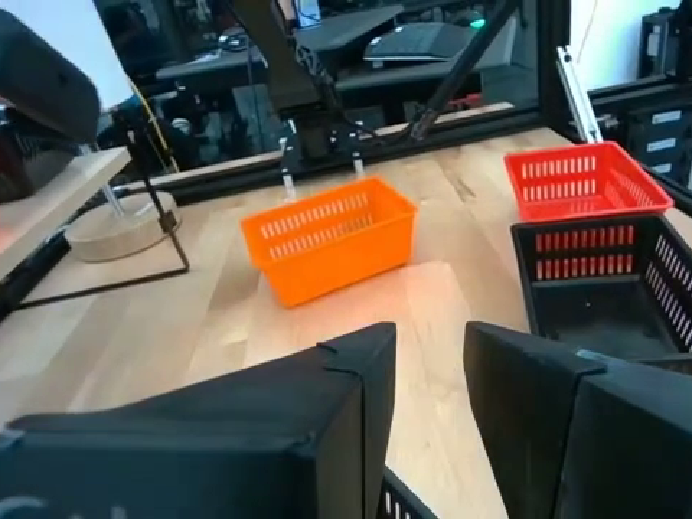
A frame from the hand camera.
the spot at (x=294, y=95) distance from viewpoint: 626 mm
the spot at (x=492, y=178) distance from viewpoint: 581 mm
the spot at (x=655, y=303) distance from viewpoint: 321 mm
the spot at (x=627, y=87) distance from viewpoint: 685 mm
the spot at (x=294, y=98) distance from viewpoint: 629 mm
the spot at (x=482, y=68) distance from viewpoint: 839 mm
